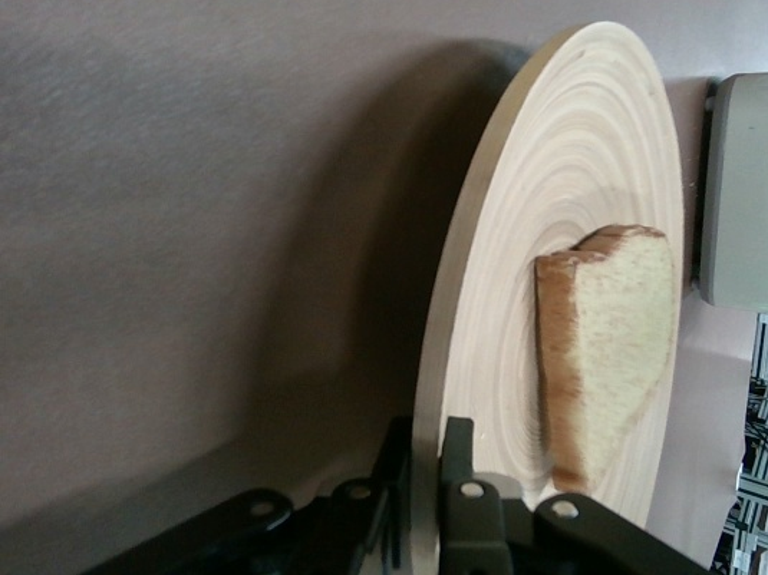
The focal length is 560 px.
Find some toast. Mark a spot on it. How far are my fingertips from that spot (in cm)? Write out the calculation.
Where the fingertips would meet: at (429, 471), depth: about 16.4 cm
Toast: at (619, 340), depth: about 28.4 cm
Ahead = object depth - fingertip depth = 28.4 - 16.4 = 12.0 cm
Right of the fingertips: about 9.0 cm
Down from the fingertips: about -2.2 cm
Straight-line distance = sqrt(ahead^2 + right^2 + down^2) = sqrt(12.0^2 + 9.0^2 + (-2.2)^2) = 15.2 cm
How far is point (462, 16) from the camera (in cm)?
21.2
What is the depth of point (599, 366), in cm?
26.8
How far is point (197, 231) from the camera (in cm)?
13.5
